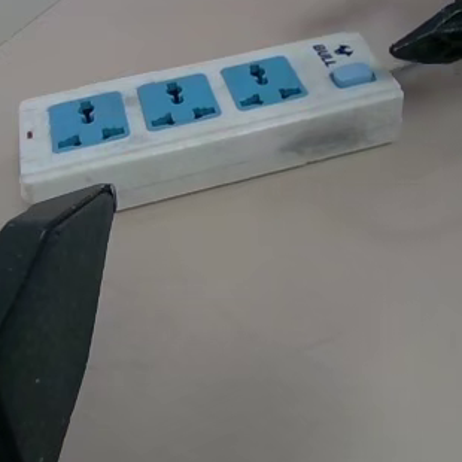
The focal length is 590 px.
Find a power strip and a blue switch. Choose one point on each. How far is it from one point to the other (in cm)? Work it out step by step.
Power strip: at (169, 133), depth ≈ 26.0 cm
Blue switch: at (358, 73), depth ≈ 27.9 cm
Difference in the image plane ≈ 9.2 cm
Depth difference = 27.9 - 26.0 = 1.9 cm
Total distance = √(difference in the image plane² + depth difference²) = √(9.2² + 1.9²) = 9.4 cm
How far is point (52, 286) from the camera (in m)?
0.073
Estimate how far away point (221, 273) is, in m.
0.244
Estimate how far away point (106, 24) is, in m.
0.375
